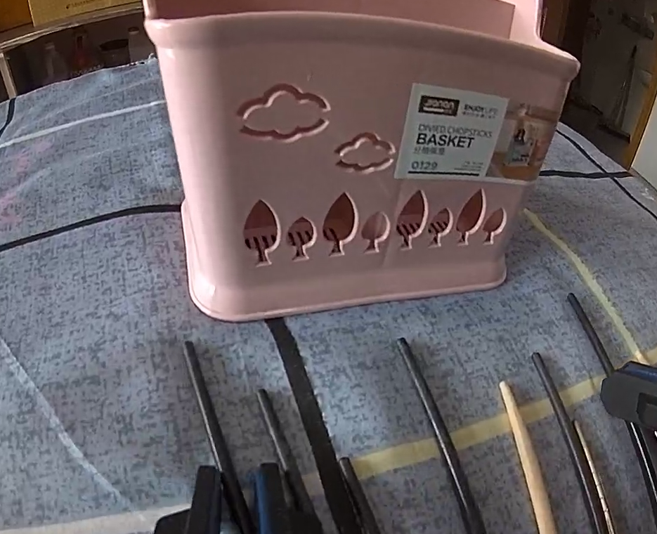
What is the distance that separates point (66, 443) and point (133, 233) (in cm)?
11.0

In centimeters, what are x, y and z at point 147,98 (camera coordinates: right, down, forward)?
(-14.2, -15.1, 32.6)

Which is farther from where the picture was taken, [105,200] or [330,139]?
[105,200]

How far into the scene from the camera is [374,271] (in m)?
0.173

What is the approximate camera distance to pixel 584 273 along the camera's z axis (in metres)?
0.212

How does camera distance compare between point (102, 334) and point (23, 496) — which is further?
point (102, 334)

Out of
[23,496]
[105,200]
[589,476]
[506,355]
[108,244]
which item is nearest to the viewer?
[23,496]

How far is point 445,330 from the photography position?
16.8 centimetres

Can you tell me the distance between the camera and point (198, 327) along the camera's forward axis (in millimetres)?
155

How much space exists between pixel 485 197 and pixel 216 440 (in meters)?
0.133

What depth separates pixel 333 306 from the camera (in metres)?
0.170

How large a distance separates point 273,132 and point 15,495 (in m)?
0.139

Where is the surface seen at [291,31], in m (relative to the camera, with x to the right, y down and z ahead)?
(-0.006, -0.062, 0.101)

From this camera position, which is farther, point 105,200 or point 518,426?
point 105,200

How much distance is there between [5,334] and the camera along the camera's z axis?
0.142m

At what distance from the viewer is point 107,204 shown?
21.3cm

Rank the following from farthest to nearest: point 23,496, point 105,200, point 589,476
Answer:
point 105,200 > point 589,476 > point 23,496

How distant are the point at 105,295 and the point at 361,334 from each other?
4.20 inches

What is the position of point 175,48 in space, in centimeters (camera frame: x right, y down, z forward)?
(-3.5, -5.9, 9.7)

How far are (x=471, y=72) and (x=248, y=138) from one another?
73 mm

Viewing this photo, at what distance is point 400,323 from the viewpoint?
16.8 centimetres

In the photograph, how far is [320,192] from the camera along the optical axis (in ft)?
0.462

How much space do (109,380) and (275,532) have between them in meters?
0.085
